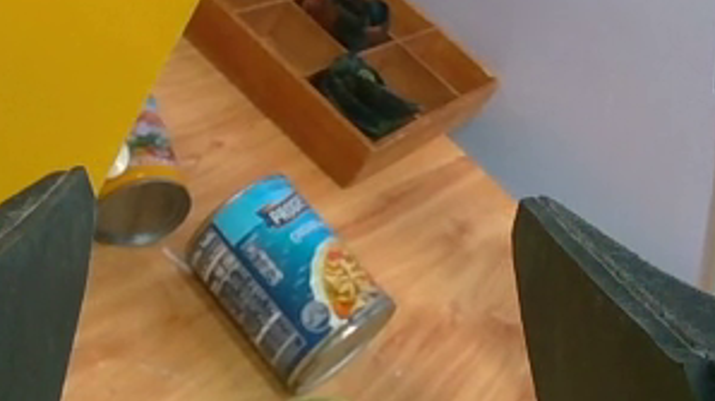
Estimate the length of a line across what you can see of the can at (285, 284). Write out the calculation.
Actual size ~ 8.1 cm
Edge pixels: (239, 323), (340, 238)
Size in the image = sqrt((340 - 239)**2 + (323 - 238)**2) = 132 px
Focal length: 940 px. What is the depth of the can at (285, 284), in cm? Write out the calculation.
Depth = focal length * actual size / size in the image = 940 * 8.1 / 132 = 57.7 cm
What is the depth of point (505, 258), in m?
0.814
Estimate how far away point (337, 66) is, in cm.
79.7
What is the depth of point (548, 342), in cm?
12.4
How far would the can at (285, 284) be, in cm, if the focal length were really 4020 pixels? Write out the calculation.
Depth = focal length * actual size / size in the image = 4020 * 8.1 / 132 = 246.7 cm
